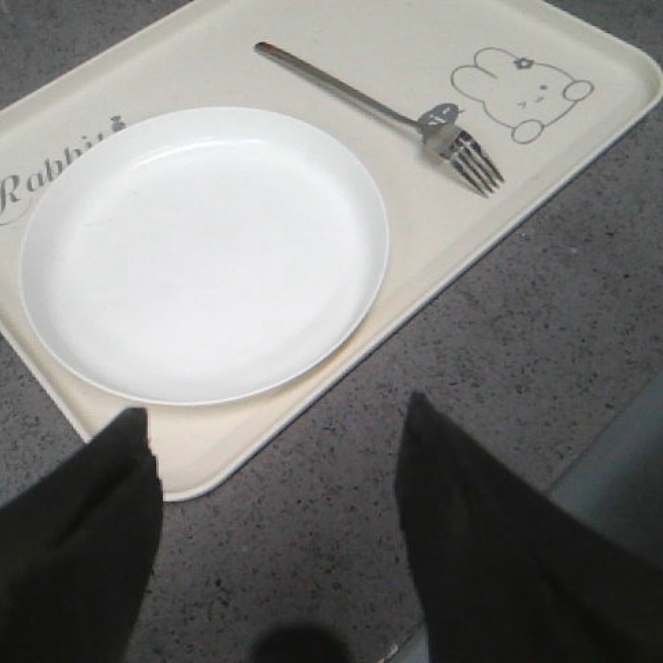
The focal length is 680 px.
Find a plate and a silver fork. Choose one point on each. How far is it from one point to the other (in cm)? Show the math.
Plate: pixel (205, 254), depth ≈ 35.3 cm
Silver fork: pixel (444, 138), depth ≈ 36.9 cm
Difference across the image ≈ 14.3 cm
Depth difference = 36.9 - 35.3 = 1.6 cm
Total distance = sqrt(difference across the image^2 + depth difference^2) = sqrt(14.3^2 + 1.6^2) = 14.4 cm
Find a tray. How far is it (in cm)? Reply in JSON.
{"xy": [546, 86], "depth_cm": 40.6}
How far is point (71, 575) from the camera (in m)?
0.079
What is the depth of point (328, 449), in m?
0.297
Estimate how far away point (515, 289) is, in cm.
33.5
